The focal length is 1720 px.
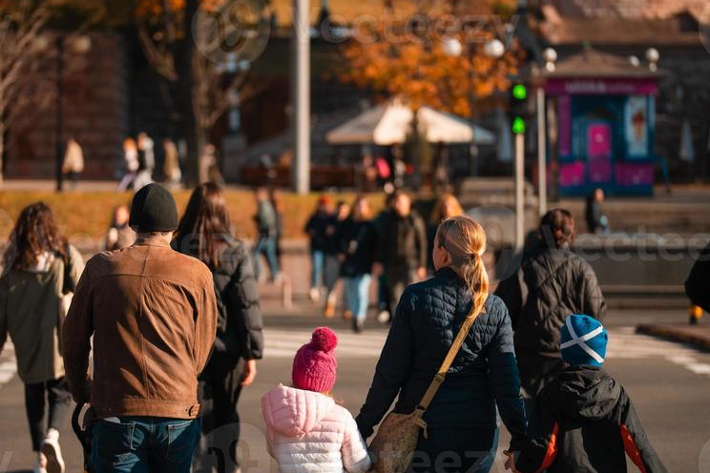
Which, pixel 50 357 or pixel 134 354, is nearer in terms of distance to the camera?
pixel 134 354

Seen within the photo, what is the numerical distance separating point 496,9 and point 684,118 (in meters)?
10.7

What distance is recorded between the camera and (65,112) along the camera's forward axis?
59492 millimetres

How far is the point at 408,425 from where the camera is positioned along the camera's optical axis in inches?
293

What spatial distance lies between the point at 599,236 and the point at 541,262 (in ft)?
70.3

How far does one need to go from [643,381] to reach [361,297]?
5.77 metres

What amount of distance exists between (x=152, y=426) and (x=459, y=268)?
1532mm

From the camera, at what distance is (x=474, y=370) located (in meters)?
7.65

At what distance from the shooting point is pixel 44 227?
11378 mm

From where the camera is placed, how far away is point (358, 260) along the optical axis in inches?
841

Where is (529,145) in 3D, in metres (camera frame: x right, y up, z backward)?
(5.14, 2.69, -51.03)

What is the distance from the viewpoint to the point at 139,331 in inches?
289

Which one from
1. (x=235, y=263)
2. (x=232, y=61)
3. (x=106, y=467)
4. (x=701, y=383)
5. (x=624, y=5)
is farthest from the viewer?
(x=624, y=5)

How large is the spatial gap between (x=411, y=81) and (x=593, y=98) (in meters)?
10.9

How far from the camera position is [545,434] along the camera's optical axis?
7.43m

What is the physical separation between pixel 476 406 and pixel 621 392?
0.65 meters

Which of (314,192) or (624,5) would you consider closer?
(314,192)

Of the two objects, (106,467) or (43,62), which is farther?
(43,62)

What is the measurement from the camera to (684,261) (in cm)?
2853

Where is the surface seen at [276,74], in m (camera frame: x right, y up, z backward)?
(-2.84, 5.82, -61.90)

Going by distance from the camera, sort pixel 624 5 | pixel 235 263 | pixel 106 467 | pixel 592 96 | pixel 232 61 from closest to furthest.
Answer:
pixel 106 467, pixel 235 263, pixel 592 96, pixel 232 61, pixel 624 5

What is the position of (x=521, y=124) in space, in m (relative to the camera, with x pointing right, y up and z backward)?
(2.60, 1.75, -27.02)

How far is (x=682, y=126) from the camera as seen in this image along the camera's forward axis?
6314 cm
